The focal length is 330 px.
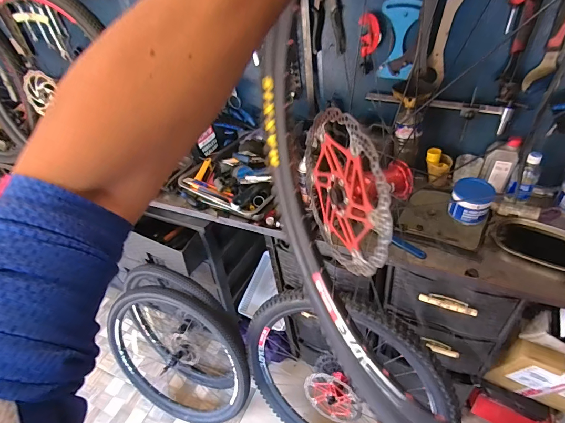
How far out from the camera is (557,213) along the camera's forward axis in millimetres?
876

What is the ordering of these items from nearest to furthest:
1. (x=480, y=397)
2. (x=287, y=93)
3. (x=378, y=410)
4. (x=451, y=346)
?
(x=378, y=410) < (x=287, y=93) < (x=451, y=346) < (x=480, y=397)

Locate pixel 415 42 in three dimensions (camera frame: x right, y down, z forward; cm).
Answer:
(35.1, -44.3, 86.6)

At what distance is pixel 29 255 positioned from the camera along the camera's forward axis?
0.546ft

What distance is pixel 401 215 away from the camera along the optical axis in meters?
0.961

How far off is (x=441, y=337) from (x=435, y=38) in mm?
823

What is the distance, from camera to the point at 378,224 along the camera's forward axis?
33.3cm

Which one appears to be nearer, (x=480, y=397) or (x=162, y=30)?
(x=162, y=30)

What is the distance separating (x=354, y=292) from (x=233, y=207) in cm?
41.7

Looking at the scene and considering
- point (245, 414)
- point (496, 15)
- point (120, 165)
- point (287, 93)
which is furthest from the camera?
point (245, 414)

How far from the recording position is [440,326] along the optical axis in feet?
3.035

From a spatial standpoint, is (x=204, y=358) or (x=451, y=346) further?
(x=204, y=358)

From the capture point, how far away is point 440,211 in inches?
36.83

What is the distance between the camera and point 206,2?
7.50 inches

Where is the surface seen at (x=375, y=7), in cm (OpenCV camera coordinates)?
(23.8, -52.2, 85.0)

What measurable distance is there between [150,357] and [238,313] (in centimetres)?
47.3

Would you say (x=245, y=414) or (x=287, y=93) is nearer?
(x=287, y=93)

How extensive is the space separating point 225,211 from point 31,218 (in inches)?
35.71

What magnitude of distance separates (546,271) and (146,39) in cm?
94.6

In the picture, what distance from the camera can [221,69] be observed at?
0.685 feet

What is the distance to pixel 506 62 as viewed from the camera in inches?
31.28

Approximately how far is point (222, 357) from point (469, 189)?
4.283 ft

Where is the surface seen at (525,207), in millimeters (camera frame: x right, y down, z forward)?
(664, -12, 875)
